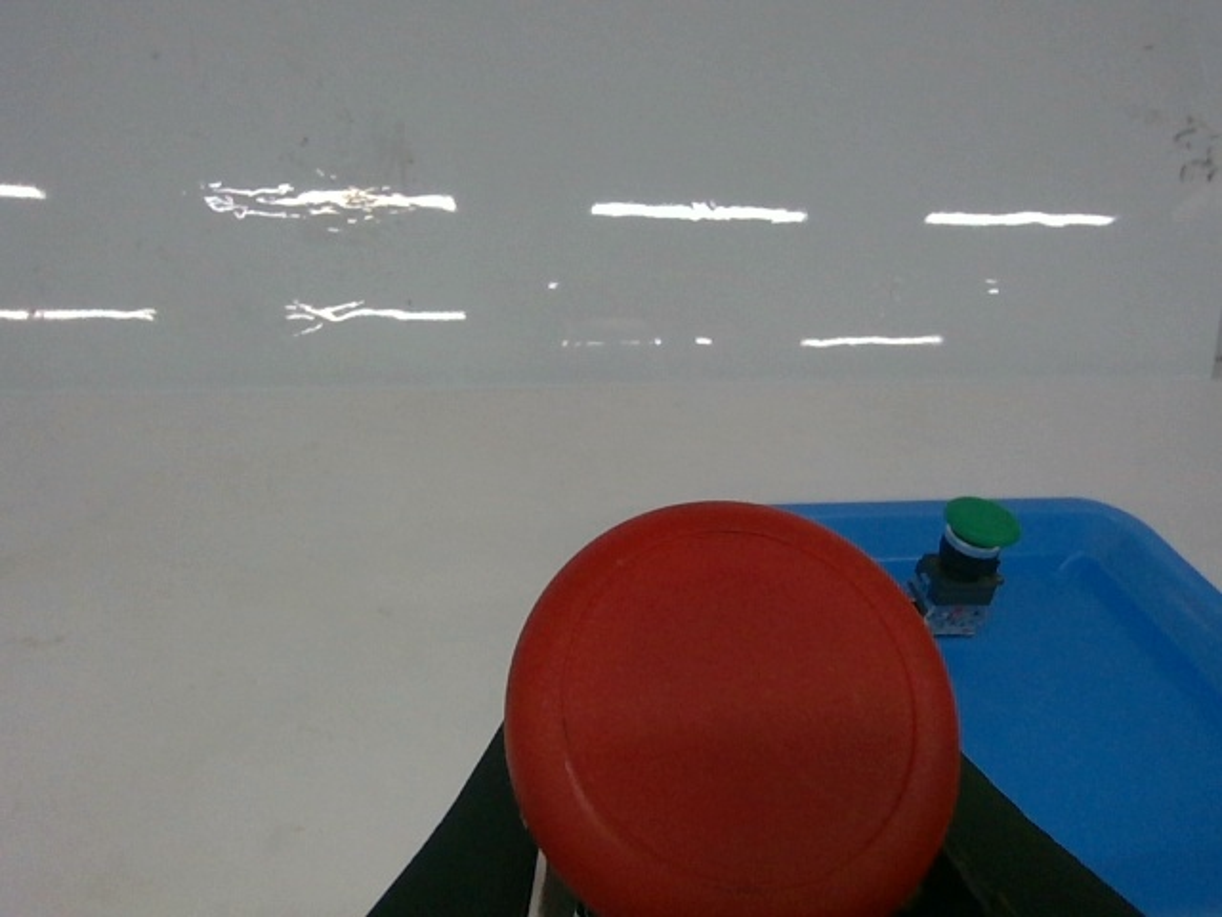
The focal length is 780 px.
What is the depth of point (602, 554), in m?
0.070
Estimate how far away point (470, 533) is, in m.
0.477
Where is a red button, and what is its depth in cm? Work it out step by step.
Location: (732, 730)
Endpoints: (506, 709), (953, 709)
Apparent size = 953 - 506 = 447 px
Real size ~ 3.7 cm
Distance from the camera = focal length * real size / apparent size = 780 * 3.7 / 447 = 6.5 cm
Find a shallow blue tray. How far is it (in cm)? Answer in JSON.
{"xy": [1089, 686], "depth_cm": 41.1}
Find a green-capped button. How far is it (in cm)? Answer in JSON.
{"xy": [978, 520], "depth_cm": 39.6}
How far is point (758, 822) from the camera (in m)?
0.061
